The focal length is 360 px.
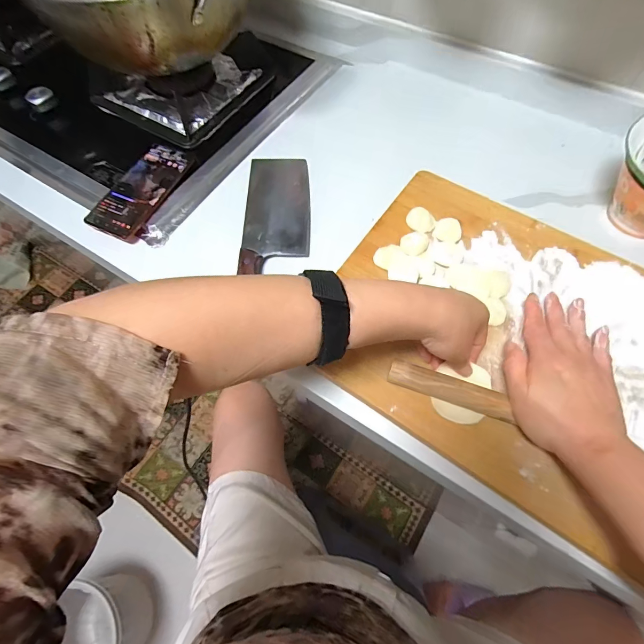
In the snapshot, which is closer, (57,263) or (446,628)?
(446,628)

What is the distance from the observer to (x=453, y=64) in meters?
0.60

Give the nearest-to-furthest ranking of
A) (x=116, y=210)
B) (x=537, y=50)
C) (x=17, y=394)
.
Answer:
(x=17, y=394)
(x=116, y=210)
(x=537, y=50)

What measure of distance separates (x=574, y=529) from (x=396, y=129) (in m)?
0.59

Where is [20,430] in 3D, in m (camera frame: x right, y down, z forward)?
(-0.125, 0.045, 0.149)

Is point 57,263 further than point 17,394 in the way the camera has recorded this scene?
Yes

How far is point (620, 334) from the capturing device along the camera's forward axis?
388 millimetres

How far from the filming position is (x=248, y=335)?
21.6 centimetres

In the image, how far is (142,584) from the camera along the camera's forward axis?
999 mm

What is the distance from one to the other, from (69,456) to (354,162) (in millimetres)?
555

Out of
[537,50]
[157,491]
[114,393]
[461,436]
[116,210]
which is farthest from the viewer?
[157,491]

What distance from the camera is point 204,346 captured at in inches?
7.95

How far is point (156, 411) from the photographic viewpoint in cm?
19.5

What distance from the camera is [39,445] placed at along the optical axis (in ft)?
0.50

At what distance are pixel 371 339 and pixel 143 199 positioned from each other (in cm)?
41.1

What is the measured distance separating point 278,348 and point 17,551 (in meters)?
0.15

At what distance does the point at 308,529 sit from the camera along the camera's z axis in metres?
0.54

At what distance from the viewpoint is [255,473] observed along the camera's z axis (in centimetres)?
55.6

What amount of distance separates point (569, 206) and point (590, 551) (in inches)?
16.57

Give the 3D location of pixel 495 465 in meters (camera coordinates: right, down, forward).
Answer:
(0.164, 0.135, 0.338)

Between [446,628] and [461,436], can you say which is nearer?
[461,436]

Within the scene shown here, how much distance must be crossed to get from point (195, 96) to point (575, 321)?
62.8 cm

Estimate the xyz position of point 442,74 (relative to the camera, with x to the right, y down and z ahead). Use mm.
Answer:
(204, -420, 608)
